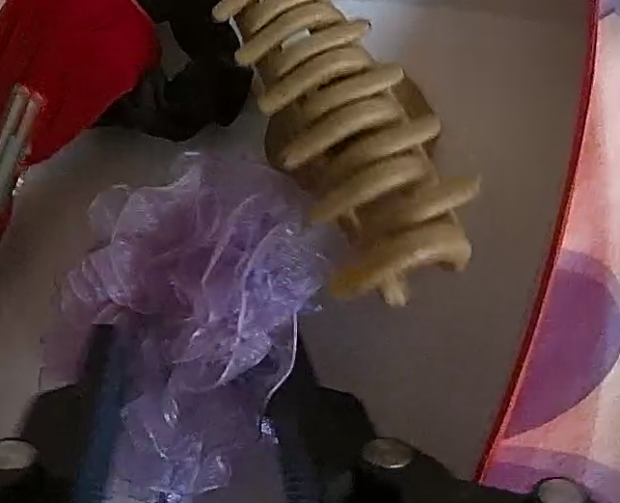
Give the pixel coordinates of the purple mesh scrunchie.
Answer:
[195,271]

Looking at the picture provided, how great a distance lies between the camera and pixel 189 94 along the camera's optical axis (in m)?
0.161

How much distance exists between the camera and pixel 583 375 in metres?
0.118

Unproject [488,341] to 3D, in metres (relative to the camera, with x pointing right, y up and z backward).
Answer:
(0.039, -0.020, -0.124)

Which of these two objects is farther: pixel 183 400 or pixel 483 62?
pixel 483 62

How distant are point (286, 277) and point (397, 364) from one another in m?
0.037

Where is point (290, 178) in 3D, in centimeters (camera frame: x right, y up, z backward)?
(-0.4, 1.4, -11.9)

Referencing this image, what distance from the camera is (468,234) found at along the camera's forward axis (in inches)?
5.35

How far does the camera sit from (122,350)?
0.111 metres

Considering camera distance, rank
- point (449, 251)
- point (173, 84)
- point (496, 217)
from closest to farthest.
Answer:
1. point (449, 251)
2. point (496, 217)
3. point (173, 84)

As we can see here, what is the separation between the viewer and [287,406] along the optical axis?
0.326 feet

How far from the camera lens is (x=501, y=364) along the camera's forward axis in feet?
0.393

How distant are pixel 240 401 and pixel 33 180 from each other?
13.2cm

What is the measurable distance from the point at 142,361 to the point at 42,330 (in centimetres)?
7.2

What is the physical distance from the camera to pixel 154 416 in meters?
0.114

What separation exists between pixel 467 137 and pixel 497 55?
26mm

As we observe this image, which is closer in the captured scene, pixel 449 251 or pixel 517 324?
pixel 449 251

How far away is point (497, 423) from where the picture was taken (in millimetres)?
98
